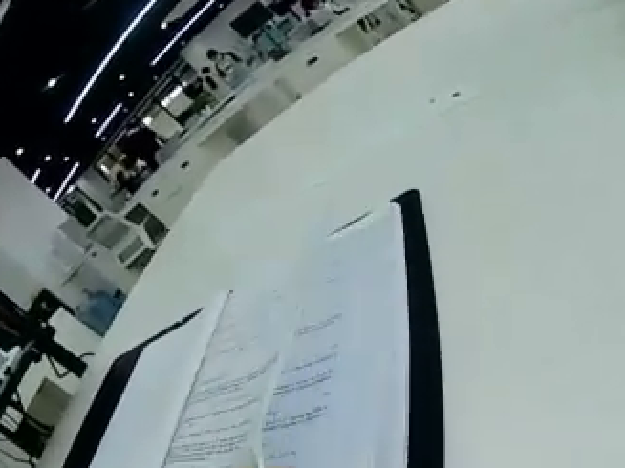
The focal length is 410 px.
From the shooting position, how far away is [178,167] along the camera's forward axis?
2737 millimetres

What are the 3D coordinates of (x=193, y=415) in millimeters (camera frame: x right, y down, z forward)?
(-87, 135, 269)

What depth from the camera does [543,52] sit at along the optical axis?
33.5 centimetres

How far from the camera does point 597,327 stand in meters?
0.136

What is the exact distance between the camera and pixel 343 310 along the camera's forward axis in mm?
252

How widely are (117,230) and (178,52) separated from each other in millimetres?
3926

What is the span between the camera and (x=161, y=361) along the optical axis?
0.399m

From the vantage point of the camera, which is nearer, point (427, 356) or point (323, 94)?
point (427, 356)

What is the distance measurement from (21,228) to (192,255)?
4.243 meters

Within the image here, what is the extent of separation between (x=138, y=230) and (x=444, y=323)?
3228 mm

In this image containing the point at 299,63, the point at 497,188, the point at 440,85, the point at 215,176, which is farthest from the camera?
the point at 299,63

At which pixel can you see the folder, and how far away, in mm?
[411, 327], 208 mm

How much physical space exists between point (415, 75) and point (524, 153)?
12.98 inches

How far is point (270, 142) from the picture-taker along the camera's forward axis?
855mm

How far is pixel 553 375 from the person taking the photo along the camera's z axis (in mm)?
136

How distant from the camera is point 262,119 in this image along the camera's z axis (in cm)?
354.0

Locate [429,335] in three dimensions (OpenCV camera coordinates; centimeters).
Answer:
(6.1, 5.0, 19.7)

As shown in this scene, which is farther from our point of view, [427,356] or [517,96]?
[517,96]
